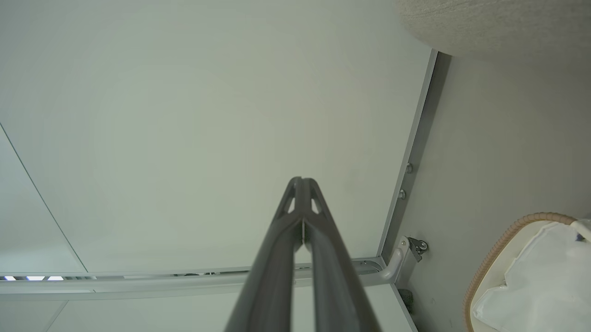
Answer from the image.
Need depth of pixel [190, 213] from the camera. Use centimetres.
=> 75.6 cm
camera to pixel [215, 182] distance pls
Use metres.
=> 0.716 m
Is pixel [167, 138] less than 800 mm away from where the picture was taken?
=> Yes
